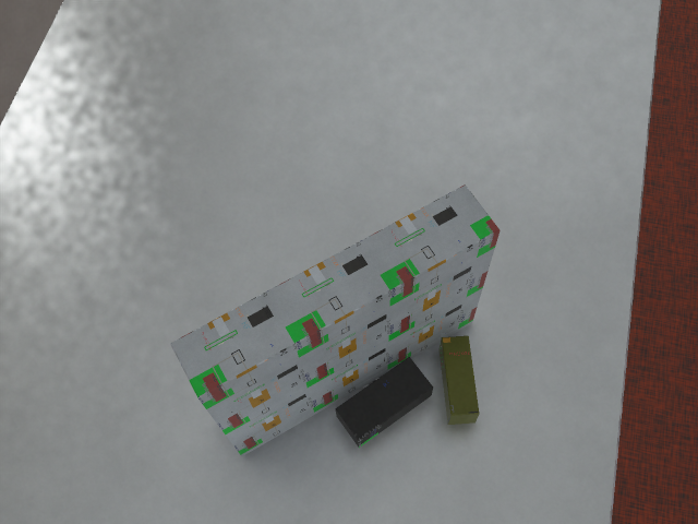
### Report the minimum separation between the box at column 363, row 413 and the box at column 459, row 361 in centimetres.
about 1.0 cm

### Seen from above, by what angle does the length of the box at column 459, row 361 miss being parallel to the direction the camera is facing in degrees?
about 0°

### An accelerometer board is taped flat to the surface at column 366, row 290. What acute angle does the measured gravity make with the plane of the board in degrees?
about 90°

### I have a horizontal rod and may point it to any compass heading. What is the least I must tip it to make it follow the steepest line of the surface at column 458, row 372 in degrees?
about 0°

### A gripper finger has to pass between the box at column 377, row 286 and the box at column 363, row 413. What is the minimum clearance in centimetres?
about 0.4 cm

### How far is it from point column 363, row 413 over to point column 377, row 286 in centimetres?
about 15.2 cm

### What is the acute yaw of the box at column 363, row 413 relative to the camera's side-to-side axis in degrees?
about 35°

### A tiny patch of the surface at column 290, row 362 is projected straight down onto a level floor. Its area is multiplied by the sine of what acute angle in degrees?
about 0°

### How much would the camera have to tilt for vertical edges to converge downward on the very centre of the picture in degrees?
about 25°

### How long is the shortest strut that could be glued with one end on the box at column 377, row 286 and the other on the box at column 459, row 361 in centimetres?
about 0.5 cm

